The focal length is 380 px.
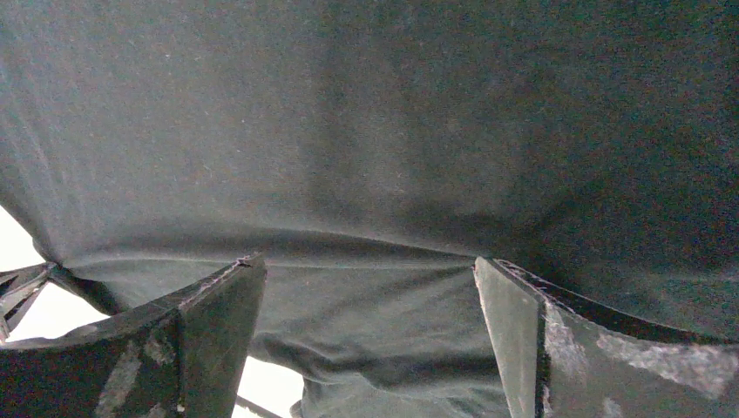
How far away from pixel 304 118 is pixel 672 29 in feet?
0.40

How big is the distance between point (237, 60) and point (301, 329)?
0.16 meters

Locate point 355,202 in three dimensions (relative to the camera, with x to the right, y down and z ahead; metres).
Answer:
(-0.008, -0.005, 0.164)

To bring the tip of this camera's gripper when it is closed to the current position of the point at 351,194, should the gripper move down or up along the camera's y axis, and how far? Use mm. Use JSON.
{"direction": "up", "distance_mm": 26}

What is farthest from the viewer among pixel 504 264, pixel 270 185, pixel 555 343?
pixel 270 185

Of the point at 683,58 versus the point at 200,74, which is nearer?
the point at 683,58

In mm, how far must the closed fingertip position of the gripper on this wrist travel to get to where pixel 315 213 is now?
44

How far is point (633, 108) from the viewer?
0.10m

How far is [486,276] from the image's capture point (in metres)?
0.14

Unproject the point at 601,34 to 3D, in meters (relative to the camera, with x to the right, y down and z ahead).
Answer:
(0.058, -0.046, 0.095)

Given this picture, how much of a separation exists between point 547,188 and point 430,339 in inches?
3.93

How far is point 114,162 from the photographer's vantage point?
265 mm

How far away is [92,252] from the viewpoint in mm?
374

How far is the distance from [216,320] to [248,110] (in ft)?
0.35

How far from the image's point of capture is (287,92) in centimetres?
15.8

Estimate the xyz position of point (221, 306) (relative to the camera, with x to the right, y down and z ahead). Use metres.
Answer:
(-0.043, 0.027, 0.107)

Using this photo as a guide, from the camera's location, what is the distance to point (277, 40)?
5.79 inches

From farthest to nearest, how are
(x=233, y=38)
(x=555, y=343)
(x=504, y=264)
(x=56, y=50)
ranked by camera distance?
1. (x=56, y=50)
2. (x=233, y=38)
3. (x=504, y=264)
4. (x=555, y=343)

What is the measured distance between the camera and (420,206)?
0.15m

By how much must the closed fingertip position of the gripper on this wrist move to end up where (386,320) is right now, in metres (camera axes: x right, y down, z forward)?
(0.008, 0.038, 0.047)

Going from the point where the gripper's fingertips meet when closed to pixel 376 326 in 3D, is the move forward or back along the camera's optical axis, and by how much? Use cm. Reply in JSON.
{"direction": "forward", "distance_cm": 5.3}

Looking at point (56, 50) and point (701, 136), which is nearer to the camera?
point (701, 136)

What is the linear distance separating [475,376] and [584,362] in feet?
0.38

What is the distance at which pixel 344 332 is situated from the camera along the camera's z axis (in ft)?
0.73

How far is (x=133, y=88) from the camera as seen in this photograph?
0.21 m

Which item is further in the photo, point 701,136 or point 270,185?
point 270,185

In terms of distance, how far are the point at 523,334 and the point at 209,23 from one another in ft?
0.56
